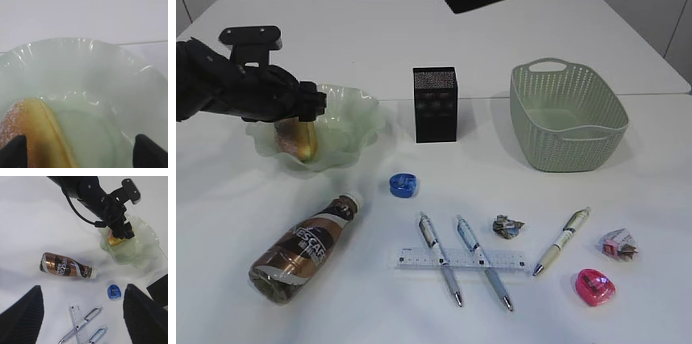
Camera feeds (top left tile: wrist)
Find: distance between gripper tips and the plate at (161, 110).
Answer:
The fingertips are 12.4 cm from the plate at (161, 110).
